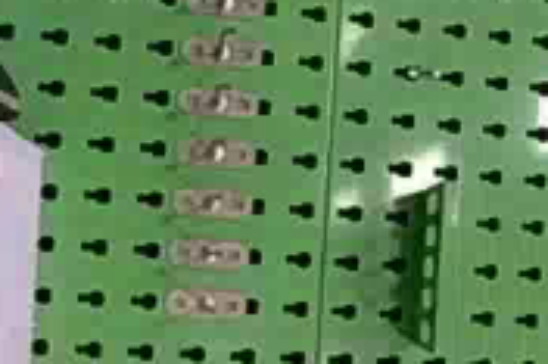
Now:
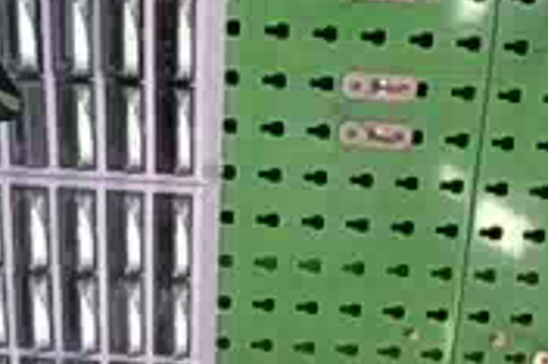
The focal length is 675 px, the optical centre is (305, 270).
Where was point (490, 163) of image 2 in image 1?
out of view
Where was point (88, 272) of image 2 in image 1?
out of view
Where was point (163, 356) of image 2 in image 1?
out of view
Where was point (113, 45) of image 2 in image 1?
out of view
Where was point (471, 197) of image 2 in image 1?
out of view
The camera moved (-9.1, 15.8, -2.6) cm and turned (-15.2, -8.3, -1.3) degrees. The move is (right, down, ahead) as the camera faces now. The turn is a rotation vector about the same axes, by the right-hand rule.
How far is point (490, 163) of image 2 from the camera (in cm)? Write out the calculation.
Same point in image 1: out of view, so can't triangulate
Depth by eye ≈ 79.9 cm
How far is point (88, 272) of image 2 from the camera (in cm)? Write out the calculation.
Same point in image 1: out of view, so can't triangulate
Depth by eye ≈ 66.0 cm
